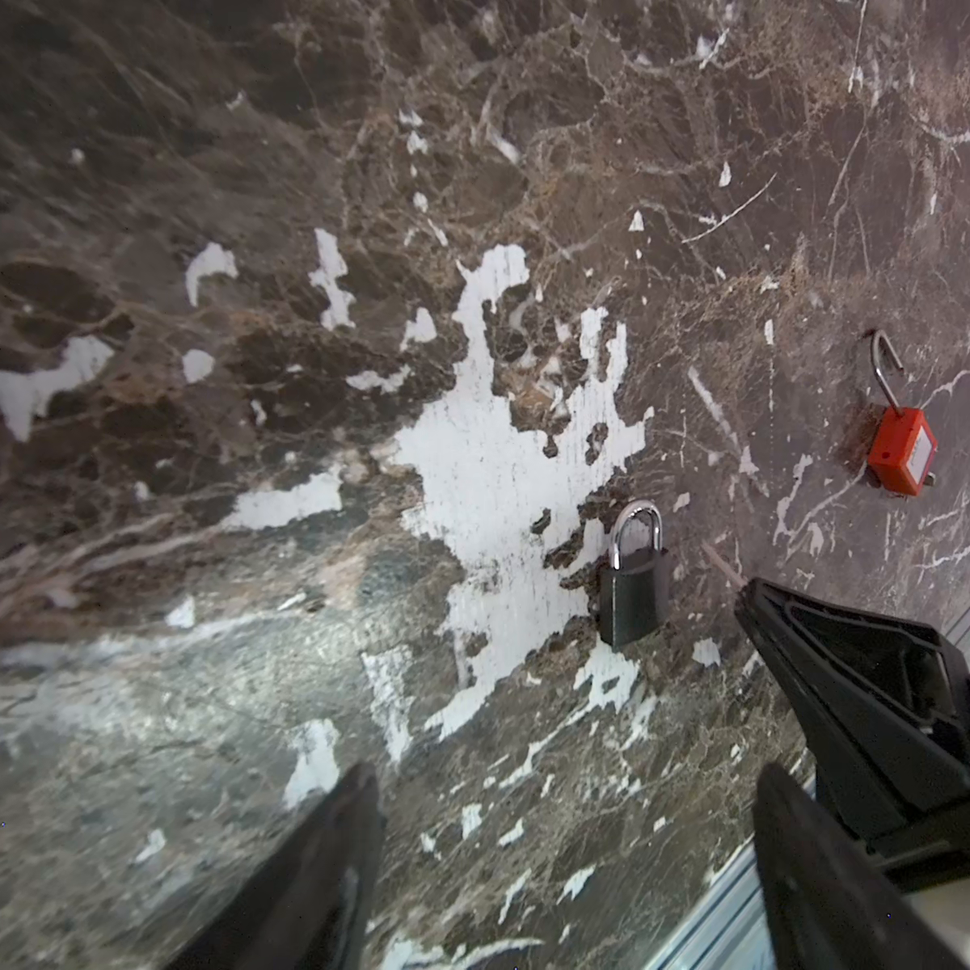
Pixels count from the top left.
(1) If this image were projected onto a thin screen and watched from behind the screen, would the black padlock located at (x=634, y=589) appear to the left or right of the red padlock located at (x=902, y=454)?
Solution: Right
(2) Which side of the red padlock located at (x=902, y=454) needs a block so the black padlock located at (x=634, y=589) can't slide sideways into it, right or left, from the camera's view?
Solution: Left
(3) Suppose a sound pulse were emitted from the camera. Which would it hit sooner, the black padlock located at (x=634, y=589) or the red padlock located at (x=902, y=454)?
Solution: The black padlock
